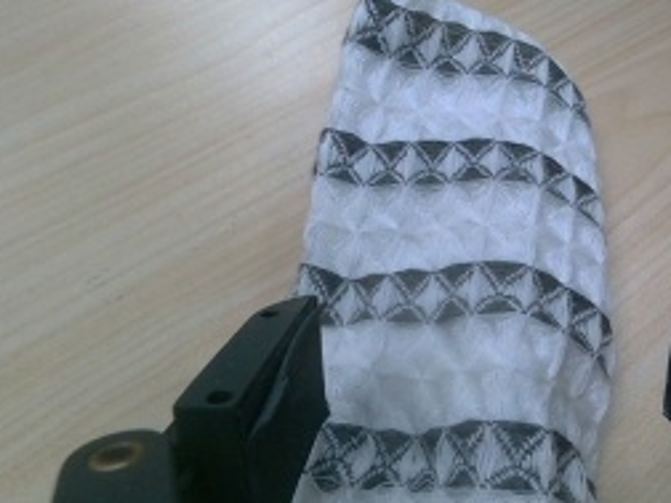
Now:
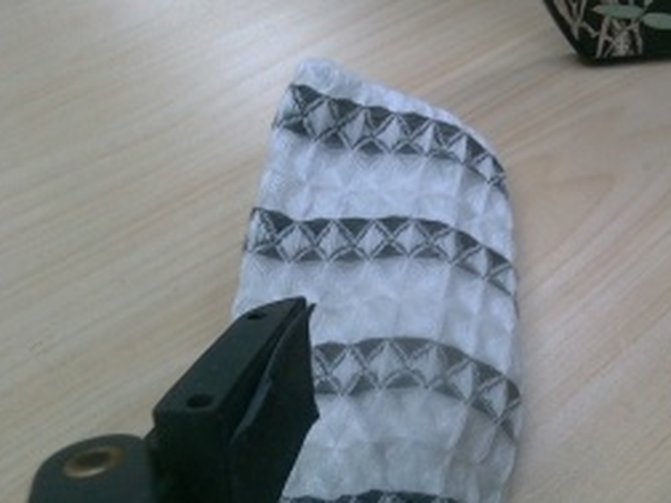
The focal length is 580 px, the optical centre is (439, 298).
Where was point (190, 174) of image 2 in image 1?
[245, 108]
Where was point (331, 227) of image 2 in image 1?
[408, 150]
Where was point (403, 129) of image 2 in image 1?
[481, 48]
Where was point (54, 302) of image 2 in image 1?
[109, 236]
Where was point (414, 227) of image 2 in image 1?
[498, 150]
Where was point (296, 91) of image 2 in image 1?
[370, 3]
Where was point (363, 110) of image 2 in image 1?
[440, 26]
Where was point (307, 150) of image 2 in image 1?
[381, 68]
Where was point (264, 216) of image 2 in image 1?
[336, 138]
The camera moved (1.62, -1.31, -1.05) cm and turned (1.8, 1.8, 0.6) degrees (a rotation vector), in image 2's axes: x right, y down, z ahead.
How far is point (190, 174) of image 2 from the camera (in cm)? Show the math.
Match in image 1: (245, 108)
Lens distortion: small
Corrected for the turn = (245, 108) rotated by (-1.8, -1.8, -0.6) degrees = (225, 128)
Shift in y = 128 − 174 = -46 px
Pixels from centre = 128 − 298 = -170 px
Depth = (focal length × move down − pixels from centre × move ahead) / shift = (580 × (-1.31) − (-170) × (-1.05)) / (-46) = (-759.8 − 178.5) / (-46) = -938.3 / (-46) = 20.4 cm
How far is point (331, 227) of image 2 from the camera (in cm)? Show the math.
Match in image 1: (408, 150)
Lens distortion: small
Corrected for the turn = (408, 150) rotated by (-1.8, -1.8, -0.6) degrees = (389, 169)
Shift in x = 389 − 331 = 58 px
Pixels from centre = 389 − 439 = -50 px
Depth = (focal length × move right − pixels from centre × move ahead) / shift = (580 × 1.62 − (-50) × (-1.05)) / 58 = (939.6 − 52.5) / 58 = 887.1 / 58 = 15.3 cm
